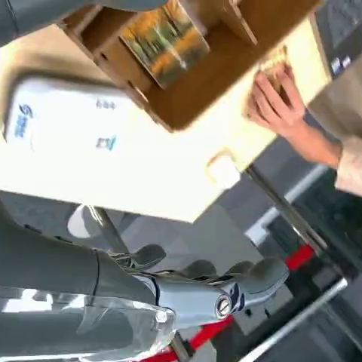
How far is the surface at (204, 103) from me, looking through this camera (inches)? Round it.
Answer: 12 in
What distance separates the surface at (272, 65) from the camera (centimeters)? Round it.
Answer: 54 cm
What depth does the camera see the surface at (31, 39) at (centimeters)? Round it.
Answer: 30 cm
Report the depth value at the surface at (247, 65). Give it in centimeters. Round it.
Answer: 29 cm
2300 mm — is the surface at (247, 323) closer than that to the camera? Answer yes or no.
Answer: yes
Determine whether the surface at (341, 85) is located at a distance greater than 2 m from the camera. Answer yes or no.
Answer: no
